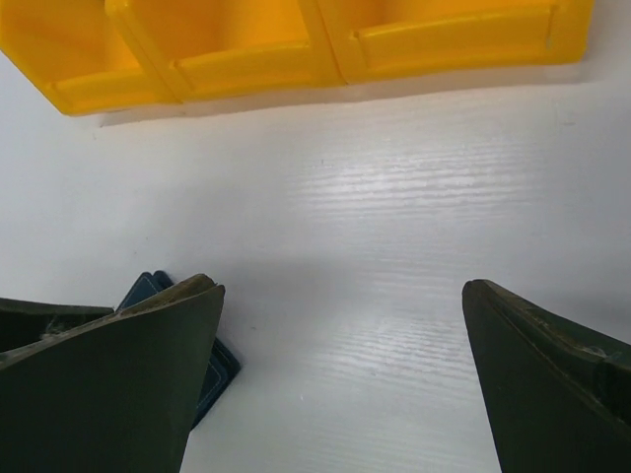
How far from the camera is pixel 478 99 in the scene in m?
0.233

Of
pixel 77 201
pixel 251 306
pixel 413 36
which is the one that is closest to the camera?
pixel 413 36

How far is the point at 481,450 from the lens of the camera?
232 millimetres

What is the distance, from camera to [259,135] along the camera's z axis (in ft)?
0.983

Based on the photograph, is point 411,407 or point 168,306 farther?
point 411,407

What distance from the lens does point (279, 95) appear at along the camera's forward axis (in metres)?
0.292

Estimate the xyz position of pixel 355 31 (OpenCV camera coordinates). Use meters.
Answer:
(0.021, -0.106, 0.216)

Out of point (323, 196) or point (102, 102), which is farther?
point (102, 102)

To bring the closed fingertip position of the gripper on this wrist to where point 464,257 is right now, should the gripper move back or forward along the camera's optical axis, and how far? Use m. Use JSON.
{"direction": "forward", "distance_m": 0.087}

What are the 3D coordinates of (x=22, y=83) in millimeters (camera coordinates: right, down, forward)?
(-279, -147, 424)

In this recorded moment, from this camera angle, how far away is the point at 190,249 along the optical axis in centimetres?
32.8

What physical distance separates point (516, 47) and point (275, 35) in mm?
162

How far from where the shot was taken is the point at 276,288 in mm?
294

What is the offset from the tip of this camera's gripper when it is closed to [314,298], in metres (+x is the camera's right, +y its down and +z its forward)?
(-0.009, 0.023, 0.132)

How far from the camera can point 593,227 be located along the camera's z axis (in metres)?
0.207

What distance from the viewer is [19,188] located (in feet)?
1.397

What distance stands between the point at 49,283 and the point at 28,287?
32 millimetres

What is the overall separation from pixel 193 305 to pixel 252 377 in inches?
7.60

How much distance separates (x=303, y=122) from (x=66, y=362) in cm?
23.2

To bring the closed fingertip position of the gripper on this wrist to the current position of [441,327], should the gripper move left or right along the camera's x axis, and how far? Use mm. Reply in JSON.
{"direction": "right", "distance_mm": 64}

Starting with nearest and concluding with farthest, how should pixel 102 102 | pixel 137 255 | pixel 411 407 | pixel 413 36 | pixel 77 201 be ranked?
pixel 413 36 → pixel 411 407 → pixel 102 102 → pixel 137 255 → pixel 77 201

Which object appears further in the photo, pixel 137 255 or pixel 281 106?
pixel 137 255

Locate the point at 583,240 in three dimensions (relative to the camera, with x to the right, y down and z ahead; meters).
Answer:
(0.138, 0.002, 0.208)

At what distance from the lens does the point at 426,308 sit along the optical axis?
9.70 inches

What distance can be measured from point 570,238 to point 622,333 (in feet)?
0.174

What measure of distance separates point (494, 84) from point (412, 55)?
0.169ft

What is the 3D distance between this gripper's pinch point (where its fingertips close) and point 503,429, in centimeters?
6.6
